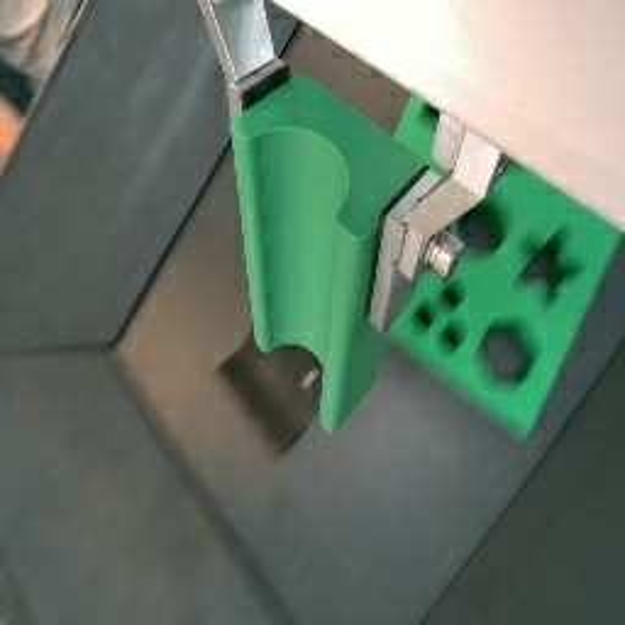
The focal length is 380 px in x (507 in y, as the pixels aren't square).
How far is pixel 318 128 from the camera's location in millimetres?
135

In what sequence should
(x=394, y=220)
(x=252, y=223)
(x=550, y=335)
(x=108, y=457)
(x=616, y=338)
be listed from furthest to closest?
1. (x=108, y=457)
2. (x=616, y=338)
3. (x=550, y=335)
4. (x=252, y=223)
5. (x=394, y=220)

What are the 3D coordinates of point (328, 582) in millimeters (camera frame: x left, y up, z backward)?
(-27, -242, -452)

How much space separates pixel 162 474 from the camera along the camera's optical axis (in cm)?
51.1

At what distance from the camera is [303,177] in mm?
143

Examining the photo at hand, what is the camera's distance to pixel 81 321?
1.846 feet

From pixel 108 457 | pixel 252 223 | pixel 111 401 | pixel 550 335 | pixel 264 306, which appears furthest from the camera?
pixel 111 401

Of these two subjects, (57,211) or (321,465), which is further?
(57,211)

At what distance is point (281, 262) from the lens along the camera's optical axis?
16.8cm

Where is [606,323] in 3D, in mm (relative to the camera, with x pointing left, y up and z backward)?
(-310, -9, -388)

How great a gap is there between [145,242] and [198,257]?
0.266 ft

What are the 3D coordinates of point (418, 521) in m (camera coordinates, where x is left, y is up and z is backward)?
(-0.127, -0.176, -0.426)

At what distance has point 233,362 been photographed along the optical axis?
1.632 ft

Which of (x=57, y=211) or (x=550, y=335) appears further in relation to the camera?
(x=57, y=211)

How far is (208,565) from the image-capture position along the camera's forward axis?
18.44 inches

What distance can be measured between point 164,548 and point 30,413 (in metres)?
0.235

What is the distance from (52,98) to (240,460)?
0.426 metres

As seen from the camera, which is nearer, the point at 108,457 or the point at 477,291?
the point at 477,291

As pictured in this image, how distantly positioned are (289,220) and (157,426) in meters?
0.467

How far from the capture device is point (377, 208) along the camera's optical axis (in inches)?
4.58

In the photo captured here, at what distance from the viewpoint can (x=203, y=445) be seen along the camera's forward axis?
52.2 centimetres

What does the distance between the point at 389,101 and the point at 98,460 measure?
1.700 feet

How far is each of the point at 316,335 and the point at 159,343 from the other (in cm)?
43.7
